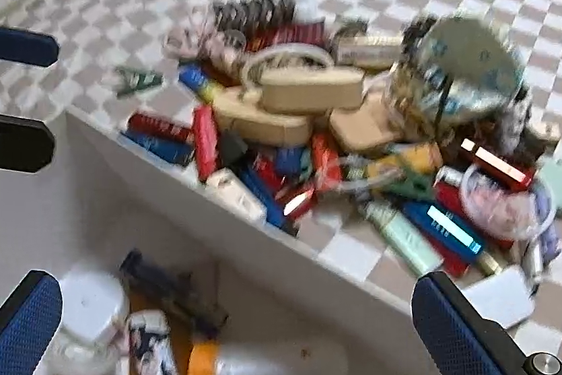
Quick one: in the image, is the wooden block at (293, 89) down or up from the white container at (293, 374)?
Up.
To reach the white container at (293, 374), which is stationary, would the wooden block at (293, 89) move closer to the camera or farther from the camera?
Closer.
